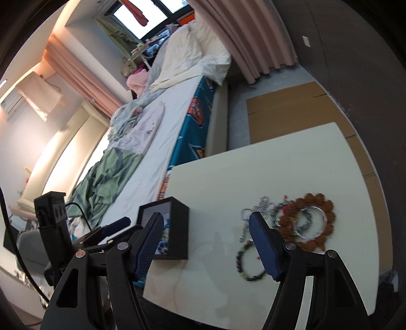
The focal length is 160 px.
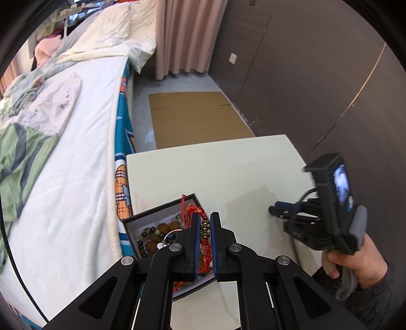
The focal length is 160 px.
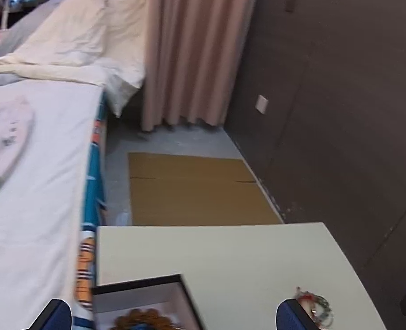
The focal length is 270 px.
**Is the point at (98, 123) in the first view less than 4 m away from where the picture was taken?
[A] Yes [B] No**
A

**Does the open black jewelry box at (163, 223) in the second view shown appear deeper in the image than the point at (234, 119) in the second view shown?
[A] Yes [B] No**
B

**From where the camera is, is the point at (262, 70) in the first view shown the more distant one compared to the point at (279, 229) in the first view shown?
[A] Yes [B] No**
A

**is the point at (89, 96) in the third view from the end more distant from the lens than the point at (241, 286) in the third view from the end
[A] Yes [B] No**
A

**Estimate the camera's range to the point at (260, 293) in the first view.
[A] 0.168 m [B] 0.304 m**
A

